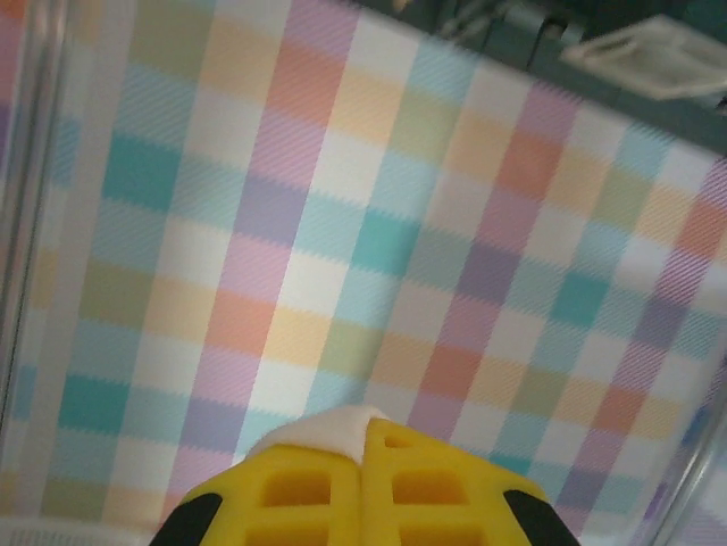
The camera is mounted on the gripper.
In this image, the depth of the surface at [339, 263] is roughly 0.659 metres.
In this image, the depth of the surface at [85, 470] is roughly 0.676 metres.
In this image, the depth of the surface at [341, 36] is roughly 0.583 metres.
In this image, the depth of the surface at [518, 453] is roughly 0.801 metres.
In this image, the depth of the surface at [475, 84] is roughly 0.626 metres.
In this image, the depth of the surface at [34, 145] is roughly 0.535 metres.
